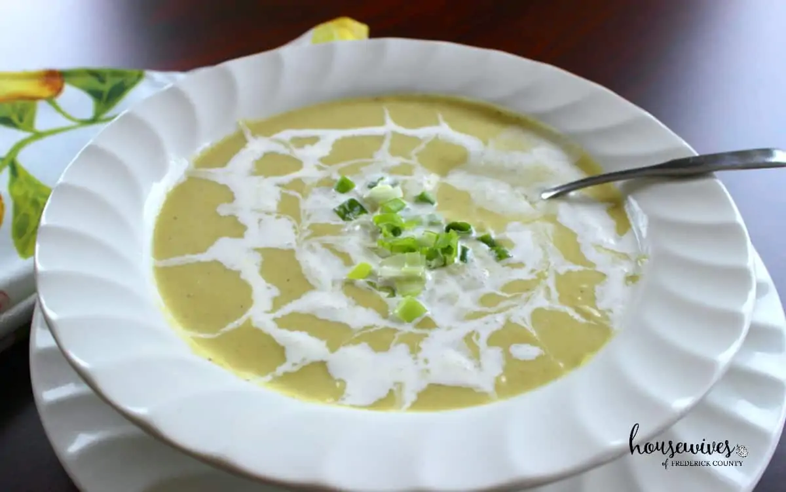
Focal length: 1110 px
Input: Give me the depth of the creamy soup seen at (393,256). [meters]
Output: The creamy soup seen at (393,256) sits about 0.346 meters away.
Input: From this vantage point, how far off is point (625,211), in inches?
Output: 14.8 inches, roughly.
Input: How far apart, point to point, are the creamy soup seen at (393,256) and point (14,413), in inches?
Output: Straight line: 4.8 inches.
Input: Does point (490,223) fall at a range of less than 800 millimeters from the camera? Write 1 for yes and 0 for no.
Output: 1
